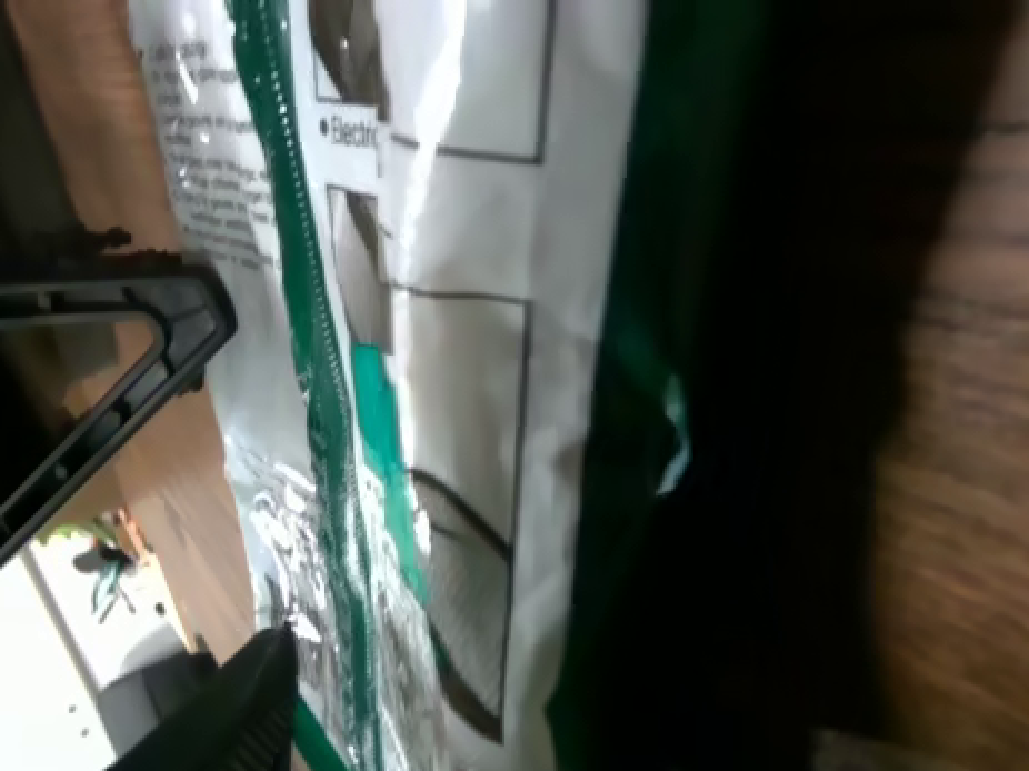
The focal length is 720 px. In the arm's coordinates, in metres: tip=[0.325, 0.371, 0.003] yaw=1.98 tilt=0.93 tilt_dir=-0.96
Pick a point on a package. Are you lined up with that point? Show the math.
Package: at (450, 378)
Going straight down, the gripper lands at: (546, 595)
Error right in the picture ≈ 0.008 m (as if seen from straight overhead; perspective puts the point's pixel left of the landing spot)
Error up in the picture ≈ 0.050 m
Picture right, in the arm's axes = (cos(yaw), sin(yaw)) = (cos(1.98), sin(1.98)) = (-0.398, 0.917)
Picture up, in the arm's axes = (-sin(yaw), cos(yaw)) = (-0.917, -0.398)
Move = error right × picture right + error up × picture up = 0.008 × (-0.398, 0.917) + 0.050 × (-0.917, -0.398) = (-0.049, -0.013) m
New position = tip + move = (0.325, 0.371) + (-0.049, -0.013) = (0.276, 0.358) m
Distance to move = √((-0.049)² + (-0.013)²) = 0.051 m
Lined up (within 0.02 m)? 0.051 ≥ 0.02, so no
